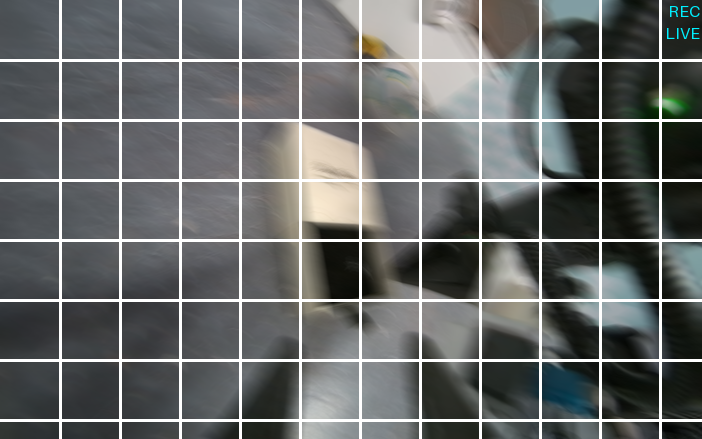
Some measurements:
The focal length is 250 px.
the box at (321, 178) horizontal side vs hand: left
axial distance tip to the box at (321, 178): 11 cm
